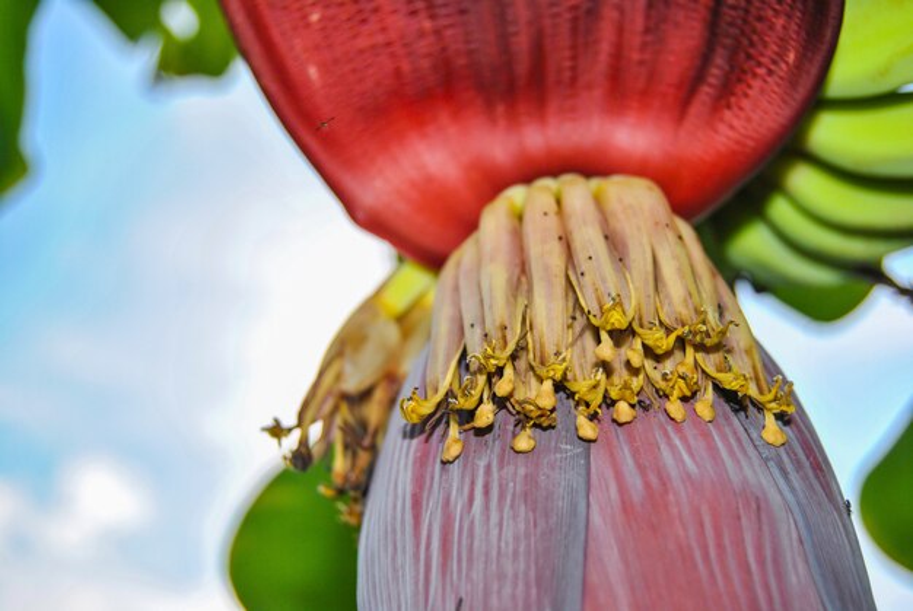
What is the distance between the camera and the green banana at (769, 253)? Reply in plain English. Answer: About 496 mm from the camera.
